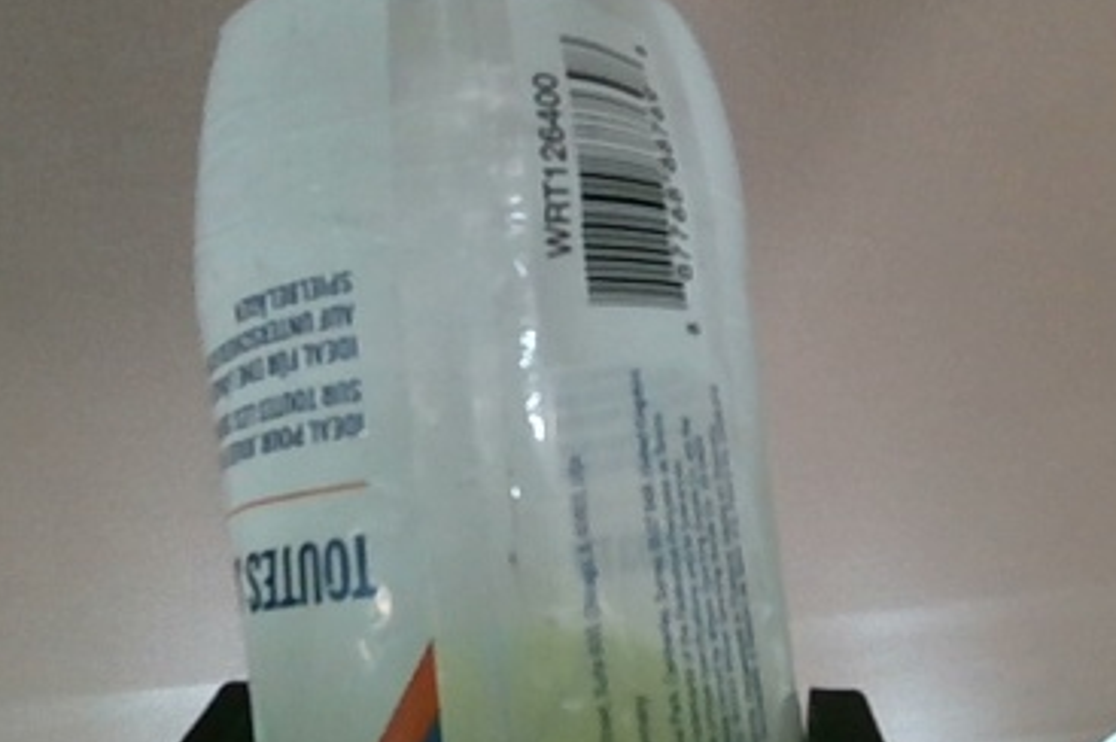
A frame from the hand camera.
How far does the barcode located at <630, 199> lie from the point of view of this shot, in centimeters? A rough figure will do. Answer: approximately 14 centimeters
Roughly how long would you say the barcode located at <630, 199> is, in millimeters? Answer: approximately 31 millimeters
